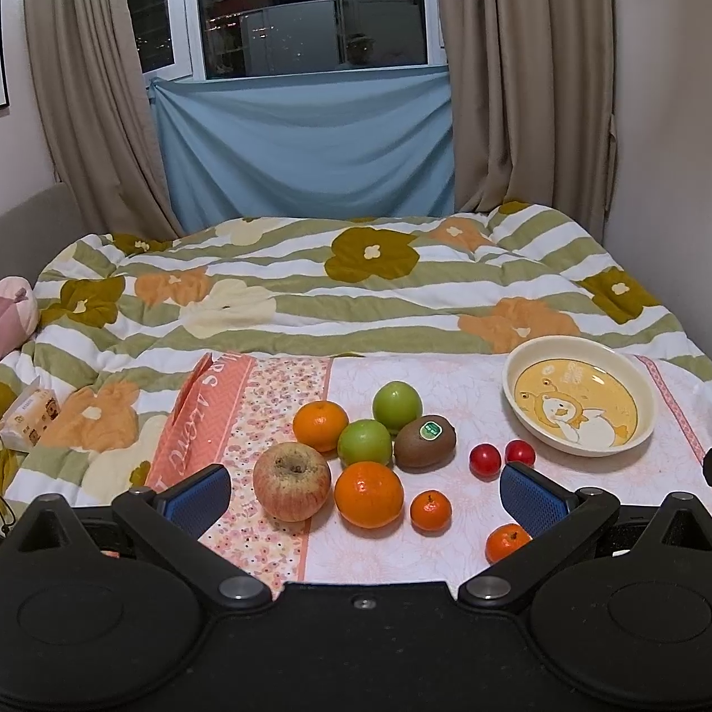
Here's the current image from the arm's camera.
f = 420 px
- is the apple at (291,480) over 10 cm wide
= No
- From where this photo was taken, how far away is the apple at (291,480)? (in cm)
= 33.8
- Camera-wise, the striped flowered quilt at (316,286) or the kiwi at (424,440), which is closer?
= kiwi
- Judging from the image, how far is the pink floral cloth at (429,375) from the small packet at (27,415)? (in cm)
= 76.6
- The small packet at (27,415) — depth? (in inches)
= 24.9
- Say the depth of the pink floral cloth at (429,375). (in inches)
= 20.4
